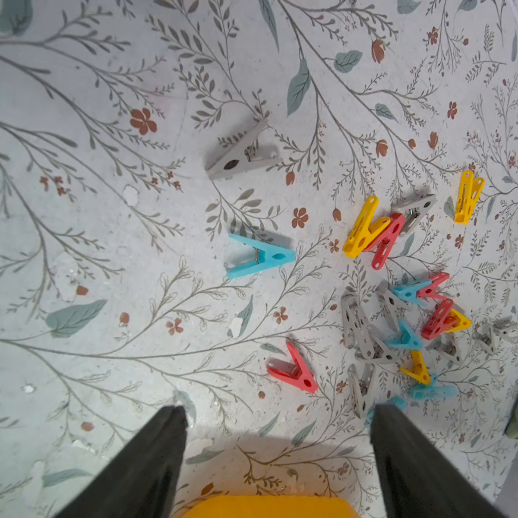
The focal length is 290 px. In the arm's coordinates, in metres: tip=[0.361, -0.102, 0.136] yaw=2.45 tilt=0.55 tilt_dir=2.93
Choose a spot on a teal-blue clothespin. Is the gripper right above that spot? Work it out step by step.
Teal-blue clothespin: at (273, 256)
Spot straight below the gripper: (197, 294)
Offset right in the picture ≈ 0.058 m
Offset up in the picture ≈ 0.021 m
Picture right, in the arm's axes = (cos(yaw), sin(yaw)) = (cos(2.45), sin(2.45)) = (-0.770, 0.638)
Picture up, in the arm's axes = (-sin(yaw), cos(yaw)) = (-0.638, -0.770)
Move = offset right × picture right + offset up × picture up = 0.058 × (-0.770, 0.638) + 0.021 × (-0.638, -0.770) = (-0.058, 0.021) m
Goal = tip + move = (0.361, -0.102) + (-0.058, 0.021) = (0.303, -0.081) m
Distance to move = √((-0.058)² + 0.021²) = 0.062 m
Lined up (within 0.02 m)? 0.062 ≥ 0.02, so no
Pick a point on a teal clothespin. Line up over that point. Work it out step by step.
Teal clothespin: at (422, 393)
Spot straight below the gripper: (197, 294)
Offset right in the picture ≈ 0.261 m
Offset up in the picture ≈ -0.164 m
Picture right, in the arm's axes = (cos(yaw), sin(yaw)) = (cos(2.45), sin(2.45)) = (-0.770, 0.638)
Picture up, in the arm's axes = (-sin(yaw), cos(yaw)) = (-0.638, -0.770)
Move = offset right × picture right + offset up × picture up = 0.261 × (-0.770, 0.638) + (-0.164) × (-0.638, -0.770) = (-0.096, 0.293) m
Goal = tip + move = (0.361, -0.102) + (-0.096, 0.293) = (0.265, 0.191) m
Distance to move = √((-0.096)² + 0.293²) = 0.308 m
Already lined up (within 0.02 m)? 0.308 ≥ 0.02, so no
